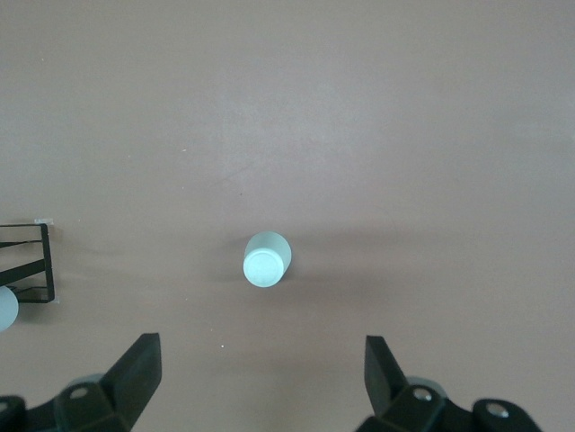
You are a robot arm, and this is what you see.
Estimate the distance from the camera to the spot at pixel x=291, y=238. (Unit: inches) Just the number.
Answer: 21.9
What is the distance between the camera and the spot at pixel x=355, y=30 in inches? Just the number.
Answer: 20.3
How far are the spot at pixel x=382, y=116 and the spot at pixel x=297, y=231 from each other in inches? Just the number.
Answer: 8.7
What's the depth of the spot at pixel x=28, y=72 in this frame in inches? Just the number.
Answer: 21.0
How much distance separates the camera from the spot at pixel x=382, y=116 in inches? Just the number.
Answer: 20.9
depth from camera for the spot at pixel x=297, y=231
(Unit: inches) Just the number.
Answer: 21.9
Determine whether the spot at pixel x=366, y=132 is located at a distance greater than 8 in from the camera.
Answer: yep
